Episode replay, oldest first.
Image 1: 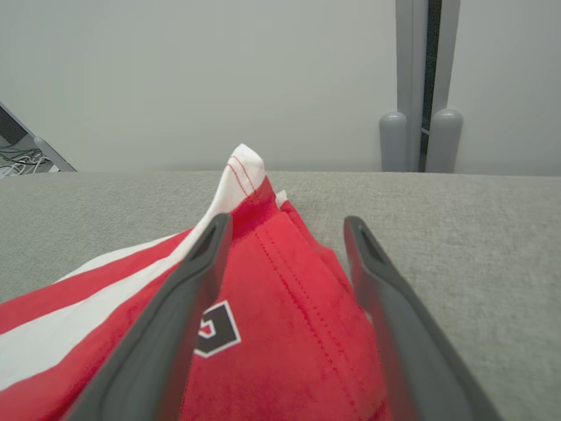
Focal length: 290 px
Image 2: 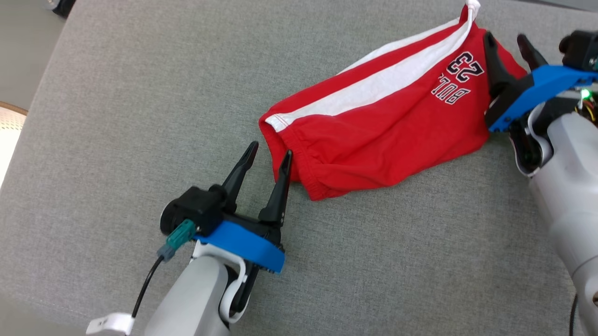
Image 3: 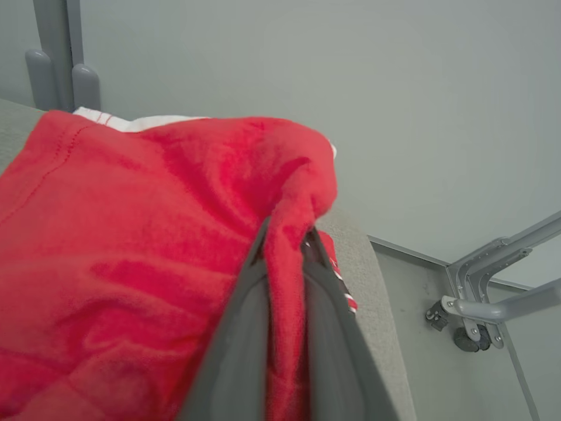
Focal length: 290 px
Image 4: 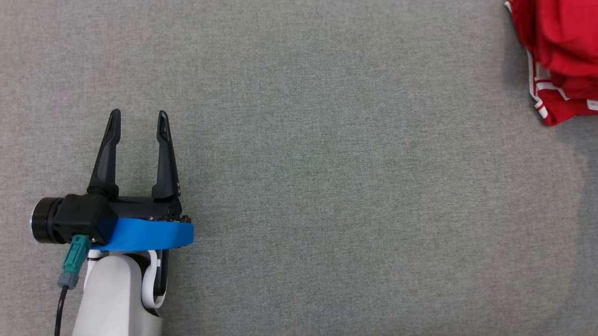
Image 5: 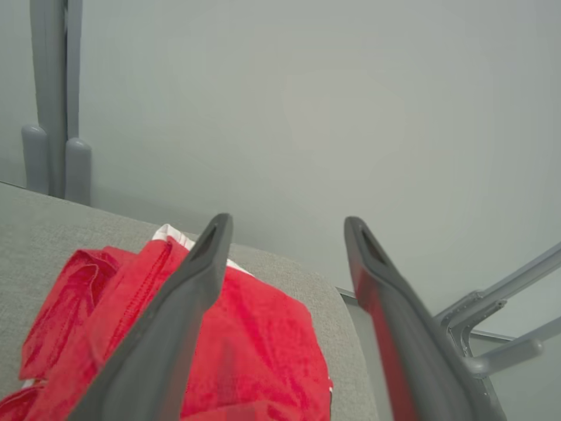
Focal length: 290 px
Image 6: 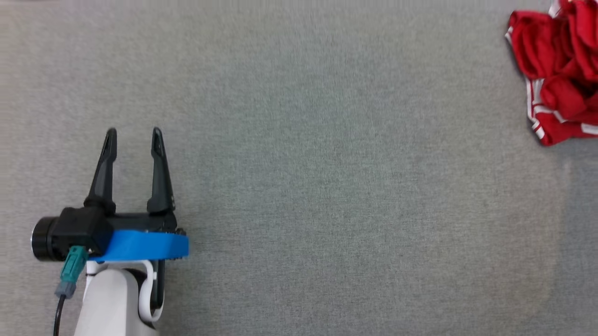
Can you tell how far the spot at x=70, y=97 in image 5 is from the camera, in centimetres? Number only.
44.7

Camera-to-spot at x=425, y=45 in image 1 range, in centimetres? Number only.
34.2

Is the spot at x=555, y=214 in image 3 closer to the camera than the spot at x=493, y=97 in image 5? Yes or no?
no

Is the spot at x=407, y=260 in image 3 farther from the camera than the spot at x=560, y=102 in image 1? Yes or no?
yes

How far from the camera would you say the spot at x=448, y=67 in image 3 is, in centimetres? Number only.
44.9

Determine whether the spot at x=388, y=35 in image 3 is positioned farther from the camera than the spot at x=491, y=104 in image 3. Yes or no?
no

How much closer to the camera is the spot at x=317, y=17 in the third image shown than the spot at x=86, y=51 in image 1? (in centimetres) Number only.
10.3

